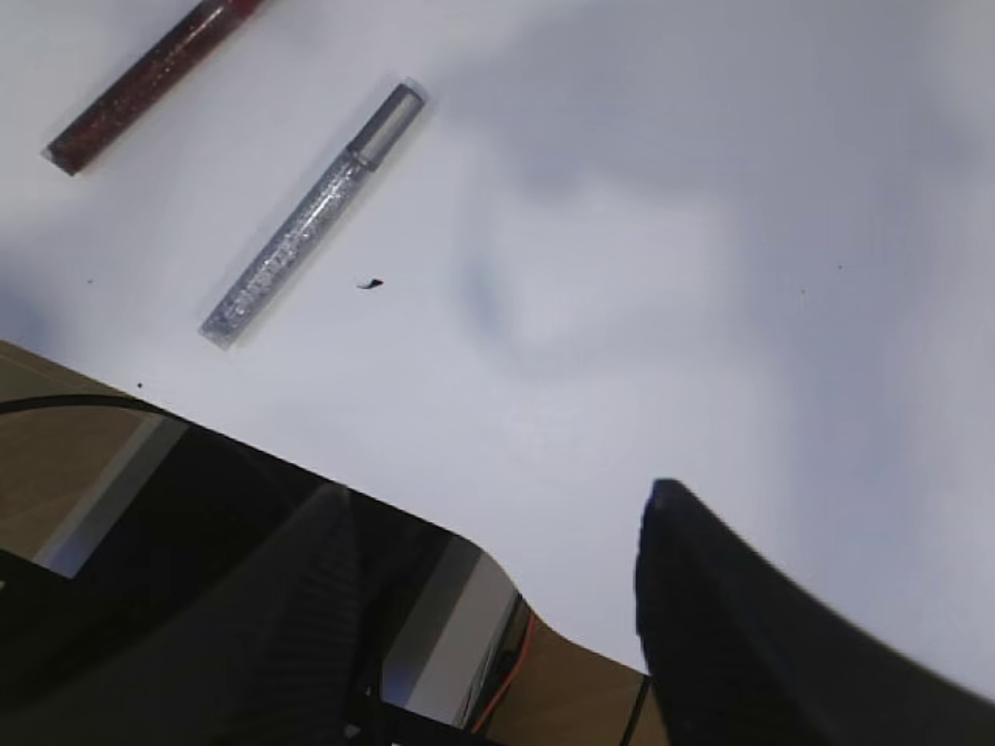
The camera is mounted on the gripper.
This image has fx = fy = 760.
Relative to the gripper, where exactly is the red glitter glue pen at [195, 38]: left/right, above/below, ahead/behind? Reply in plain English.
Reaching the red glitter glue pen at [195, 38] means the fingers travel 4.3 inches to the left, 2.3 inches up and 8.5 inches forward.
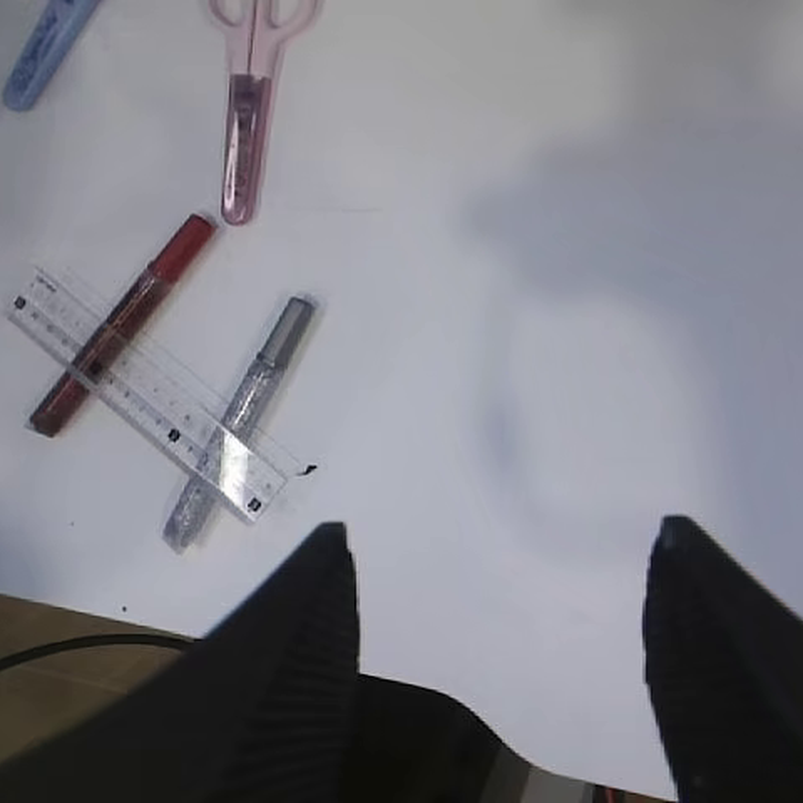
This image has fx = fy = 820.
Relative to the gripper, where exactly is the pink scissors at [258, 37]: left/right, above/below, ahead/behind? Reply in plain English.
Reaching the pink scissors at [258, 37] means the fingers travel 4.1 inches to the left, 2.2 inches up and 12.5 inches forward.
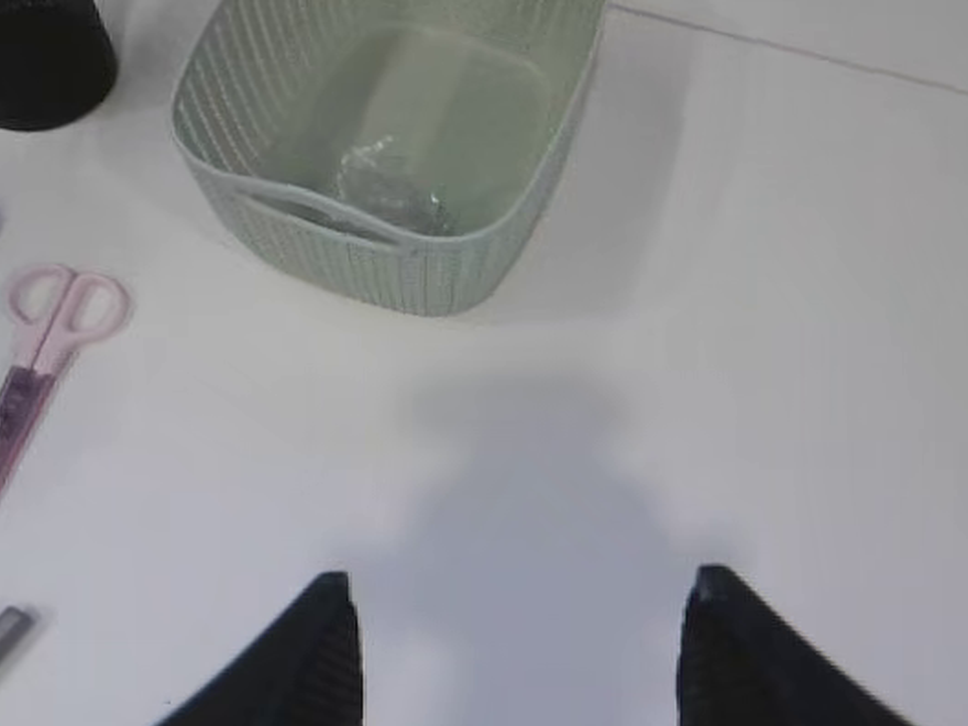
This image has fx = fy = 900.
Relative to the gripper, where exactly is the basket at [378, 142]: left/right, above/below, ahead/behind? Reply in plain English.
Reaching the basket at [378, 142] means the fingers travel 2.6 inches to the left, 0.1 inches up and 15.3 inches forward.
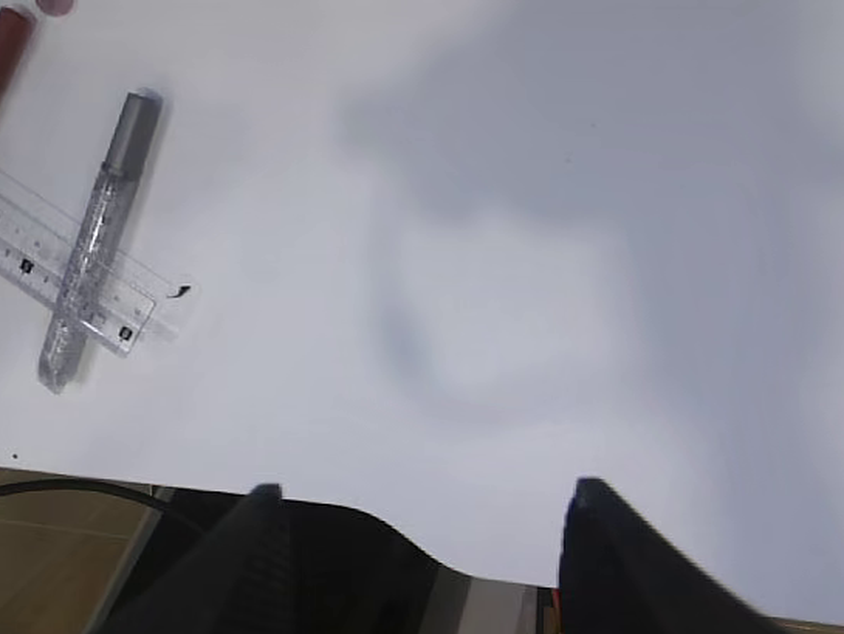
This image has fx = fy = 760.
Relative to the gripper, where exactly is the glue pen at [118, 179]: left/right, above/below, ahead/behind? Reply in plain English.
Reaching the glue pen at [118, 179] means the fingers travel 4.6 inches to the left, 0.3 inches up and 8.2 inches forward.
